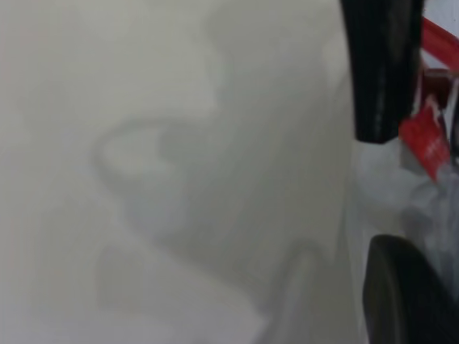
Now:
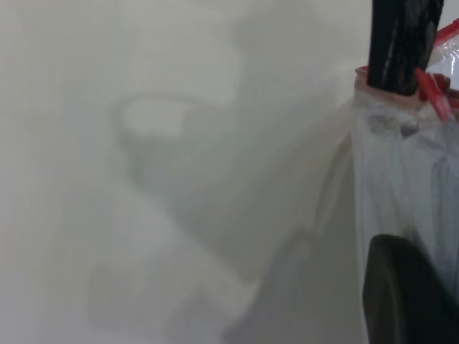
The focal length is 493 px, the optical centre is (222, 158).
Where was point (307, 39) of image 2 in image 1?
[272, 0]
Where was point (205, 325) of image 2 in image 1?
[204, 313]
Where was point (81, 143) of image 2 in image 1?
[55, 149]
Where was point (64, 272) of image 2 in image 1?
[56, 282]
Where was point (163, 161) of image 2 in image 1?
[141, 154]
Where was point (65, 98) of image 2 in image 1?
[32, 105]
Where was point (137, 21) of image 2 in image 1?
[95, 11]
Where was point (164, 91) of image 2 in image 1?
[132, 81]
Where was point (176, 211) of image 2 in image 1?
[161, 202]
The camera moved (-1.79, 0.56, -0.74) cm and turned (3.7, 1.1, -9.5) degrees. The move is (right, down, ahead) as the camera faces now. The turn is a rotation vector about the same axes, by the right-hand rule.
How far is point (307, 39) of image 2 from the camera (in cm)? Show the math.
In image 1: (272, 0)
Lens distortion: small
With the camera's turn undone = (272, 0) rotated by (-3.7, -1.1, 9.5) degrees = (284, 44)
Parallax in x = 284 - 307 = -23 px
Pixels from centre = 284 - 222 = 62 px
Depth = (focal length · move right - pixels from centre · move ahead) / parallax = (493 · (-1.79) - 62 · (-0.74)) / (-23) = (-882.47 - (-45.88)) / (-23) = -836.59 / (-23) = 36.4 cm
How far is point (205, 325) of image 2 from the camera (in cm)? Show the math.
In image 1: (204, 313)
Lens distortion: small
With the camera's turn undone = (204, 313) rotated by (-3.7, -1.1, 9.5) degrees = (165, 343)
Parallax in x = 165 - 205 = -40 px
Pixels from centre = 165 - 222 = -57 px
Depth = (focal length · move right - pixels from centre · move ahead) / parallax = (493 · (-1.79) - (-57) · (-0.74)) / (-40) = (-882.47 - 42.18) / (-40) = -924.65 / (-40) = 23.1 cm
